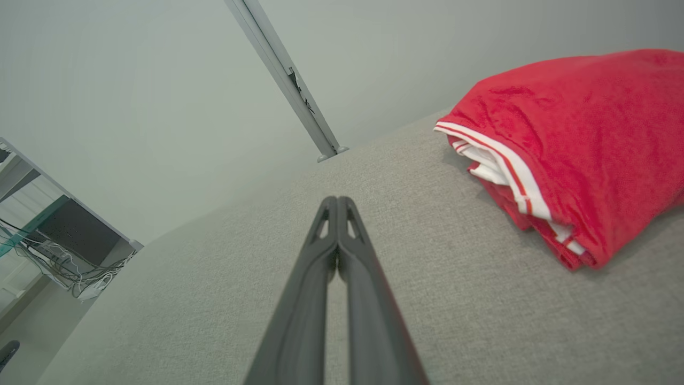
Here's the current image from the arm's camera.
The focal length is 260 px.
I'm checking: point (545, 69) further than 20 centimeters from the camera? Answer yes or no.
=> Yes.
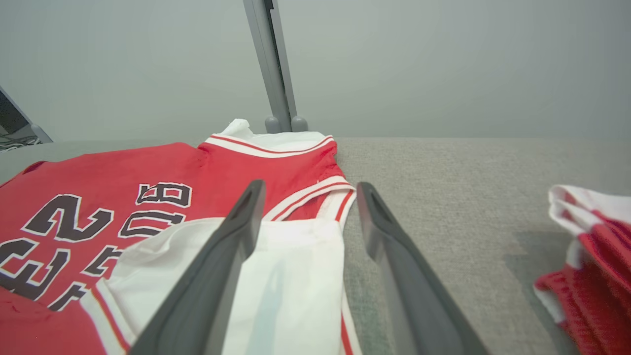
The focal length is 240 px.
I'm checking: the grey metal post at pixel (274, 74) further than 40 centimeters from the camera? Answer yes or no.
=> Yes.
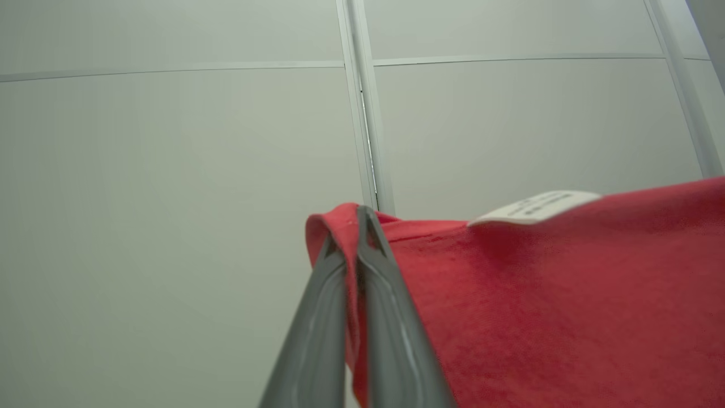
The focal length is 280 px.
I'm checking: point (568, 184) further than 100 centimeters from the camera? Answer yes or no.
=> No.
